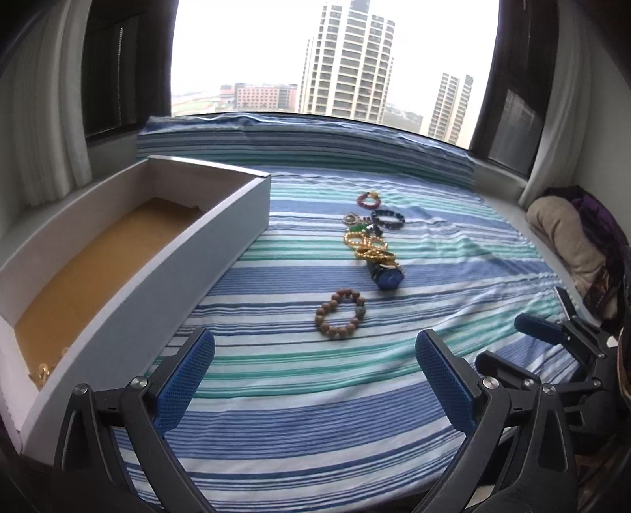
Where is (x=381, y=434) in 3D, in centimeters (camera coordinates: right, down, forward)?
(6.8, 17.4, 19.4)

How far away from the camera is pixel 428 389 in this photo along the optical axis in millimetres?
234

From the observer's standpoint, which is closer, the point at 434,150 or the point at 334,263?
the point at 334,263

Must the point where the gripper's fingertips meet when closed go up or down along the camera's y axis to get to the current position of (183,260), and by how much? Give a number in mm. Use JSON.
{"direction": "up", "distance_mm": 36}

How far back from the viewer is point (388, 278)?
333 mm

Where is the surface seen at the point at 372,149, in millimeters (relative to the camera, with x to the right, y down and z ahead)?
(184, -347, 688)

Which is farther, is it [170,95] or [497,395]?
[170,95]

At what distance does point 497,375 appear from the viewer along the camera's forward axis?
0.108 meters

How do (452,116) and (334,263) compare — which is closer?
(334,263)

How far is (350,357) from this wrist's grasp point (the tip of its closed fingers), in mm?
157

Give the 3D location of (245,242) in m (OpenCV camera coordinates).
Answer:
(-0.103, -0.029, 0.362)

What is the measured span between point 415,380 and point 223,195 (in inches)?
16.04

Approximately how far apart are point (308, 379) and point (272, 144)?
61.3 cm

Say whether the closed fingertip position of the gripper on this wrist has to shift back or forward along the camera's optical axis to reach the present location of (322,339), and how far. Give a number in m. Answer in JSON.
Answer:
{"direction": "forward", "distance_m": 0.144}

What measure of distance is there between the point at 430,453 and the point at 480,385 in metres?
0.205

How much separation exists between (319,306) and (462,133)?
1.068 meters

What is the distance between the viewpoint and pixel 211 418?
0.610 feet

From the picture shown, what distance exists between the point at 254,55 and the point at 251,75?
0.081 metres

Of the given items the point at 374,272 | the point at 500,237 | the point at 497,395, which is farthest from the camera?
the point at 500,237

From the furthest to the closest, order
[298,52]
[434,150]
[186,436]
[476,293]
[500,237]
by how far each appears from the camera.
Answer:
1. [434,150]
2. [298,52]
3. [500,237]
4. [476,293]
5. [186,436]

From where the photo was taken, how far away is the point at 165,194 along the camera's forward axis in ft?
1.470

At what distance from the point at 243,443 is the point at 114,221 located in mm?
470

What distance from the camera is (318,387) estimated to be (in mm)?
230

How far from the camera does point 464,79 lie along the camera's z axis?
672 millimetres

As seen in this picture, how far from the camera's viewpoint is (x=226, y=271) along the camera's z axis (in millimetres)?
335

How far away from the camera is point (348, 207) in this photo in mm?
521

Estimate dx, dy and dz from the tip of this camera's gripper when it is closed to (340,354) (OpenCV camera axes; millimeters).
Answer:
(31, 71, 133)
